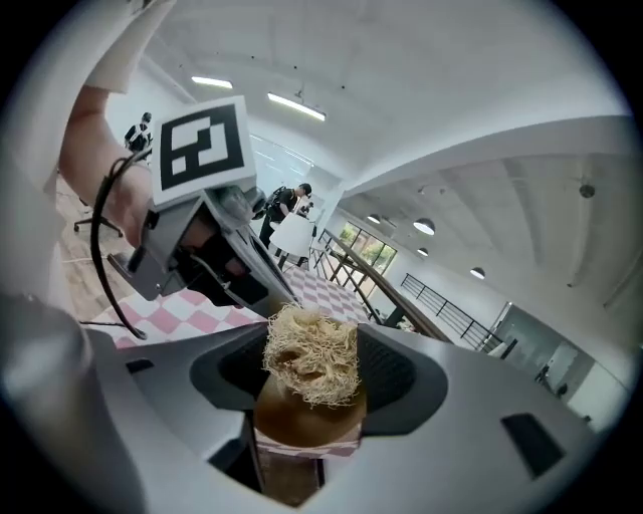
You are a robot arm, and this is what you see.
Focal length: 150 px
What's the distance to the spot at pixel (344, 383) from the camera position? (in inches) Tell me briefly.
In camera coordinates, the spot at pixel (344, 383) has a depth of 2.7 in.
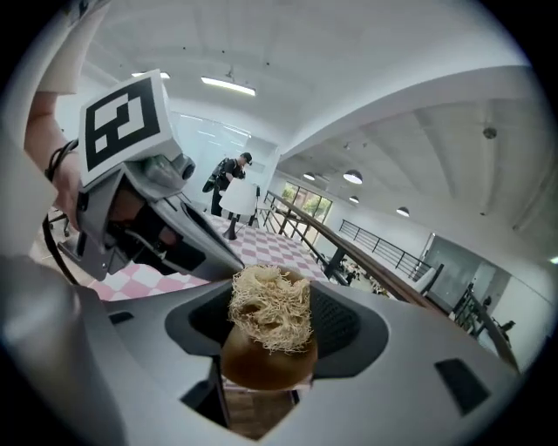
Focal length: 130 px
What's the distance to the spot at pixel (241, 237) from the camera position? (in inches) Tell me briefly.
In camera coordinates, the spot at pixel (241, 237) has a depth of 34.1 in.
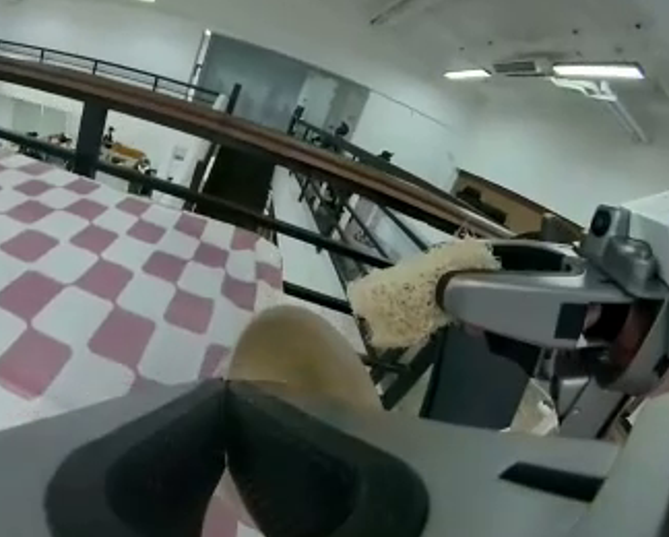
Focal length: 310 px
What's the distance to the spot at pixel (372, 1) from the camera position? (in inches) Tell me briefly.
In camera coordinates, the spot at pixel (372, 1) has a depth of 174.7 in.
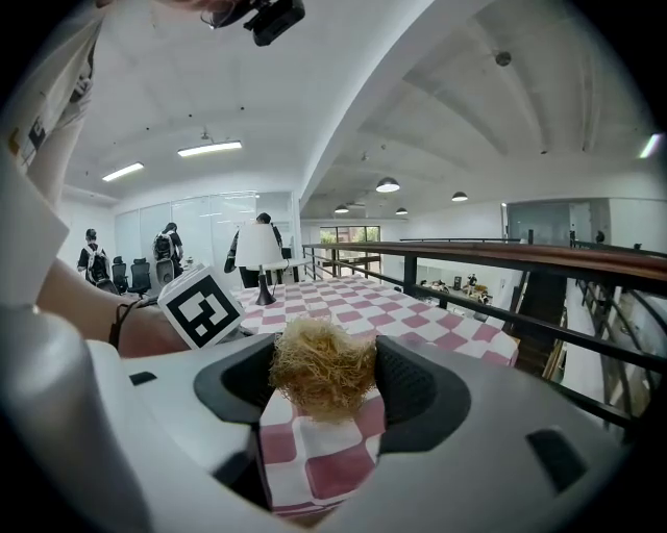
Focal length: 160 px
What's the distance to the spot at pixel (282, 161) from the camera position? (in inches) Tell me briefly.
In camera coordinates, the spot at pixel (282, 161) has a depth of 132.0 in.
